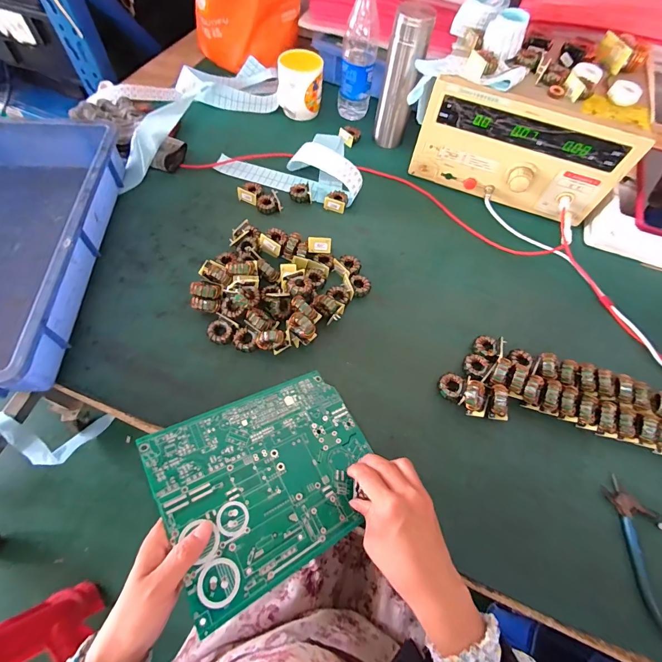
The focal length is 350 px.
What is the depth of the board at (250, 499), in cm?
37.1
